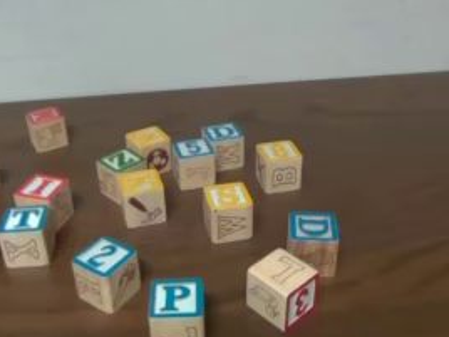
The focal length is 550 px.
Tell me how wide the yellow-faced cube located at [228, 198] is. Give it in centimeters. Leave out the unit.

3.2

I want to know how far the yellow-faced cube located at [228, 198] is from the camera. Give it in centimeters. Leave out the unit.

38.1

